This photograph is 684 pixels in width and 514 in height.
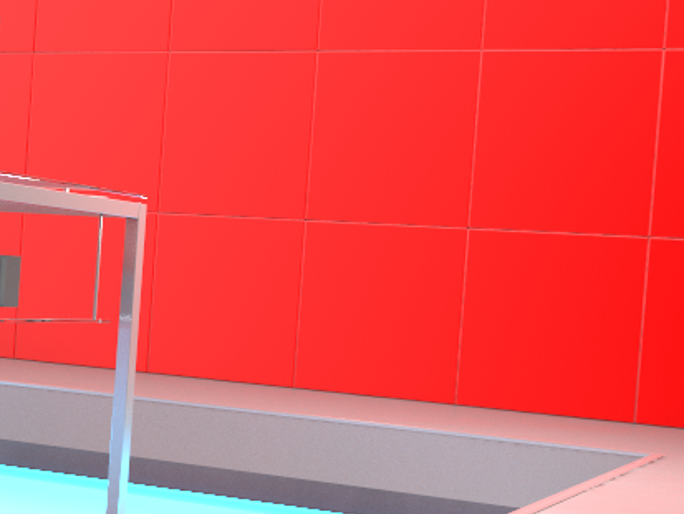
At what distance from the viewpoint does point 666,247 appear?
156 inches

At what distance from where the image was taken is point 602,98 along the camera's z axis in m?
4.06

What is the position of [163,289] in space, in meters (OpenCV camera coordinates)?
(-0.56, 0.10, 4.53)

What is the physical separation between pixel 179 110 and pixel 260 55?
313 mm

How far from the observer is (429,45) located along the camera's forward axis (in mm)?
4244

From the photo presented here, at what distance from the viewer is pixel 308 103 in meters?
4.38

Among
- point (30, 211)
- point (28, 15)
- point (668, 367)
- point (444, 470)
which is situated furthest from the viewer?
point (28, 15)

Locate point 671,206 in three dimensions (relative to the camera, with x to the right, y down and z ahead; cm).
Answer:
(87, -13, 397)

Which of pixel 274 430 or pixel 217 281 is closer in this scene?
pixel 274 430

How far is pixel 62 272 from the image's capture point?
184 inches

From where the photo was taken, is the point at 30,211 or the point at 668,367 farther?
the point at 668,367

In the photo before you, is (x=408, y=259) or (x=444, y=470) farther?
(x=408, y=259)

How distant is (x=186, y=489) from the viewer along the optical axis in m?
3.80

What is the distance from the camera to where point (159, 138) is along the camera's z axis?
4559 millimetres

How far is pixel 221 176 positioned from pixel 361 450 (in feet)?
4.38

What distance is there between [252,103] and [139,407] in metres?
1.19

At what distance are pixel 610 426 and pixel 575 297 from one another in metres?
0.40

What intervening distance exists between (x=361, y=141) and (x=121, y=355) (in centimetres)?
199

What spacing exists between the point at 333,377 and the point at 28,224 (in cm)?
117

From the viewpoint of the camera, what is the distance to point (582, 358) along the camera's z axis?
404 centimetres

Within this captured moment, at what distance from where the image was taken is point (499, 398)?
4.12 m

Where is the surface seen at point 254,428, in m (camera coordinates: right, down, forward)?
(-0.21, 0.41, 3.52)

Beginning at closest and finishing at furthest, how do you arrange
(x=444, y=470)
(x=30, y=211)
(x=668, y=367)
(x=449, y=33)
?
1. (x=30, y=211)
2. (x=444, y=470)
3. (x=668, y=367)
4. (x=449, y=33)
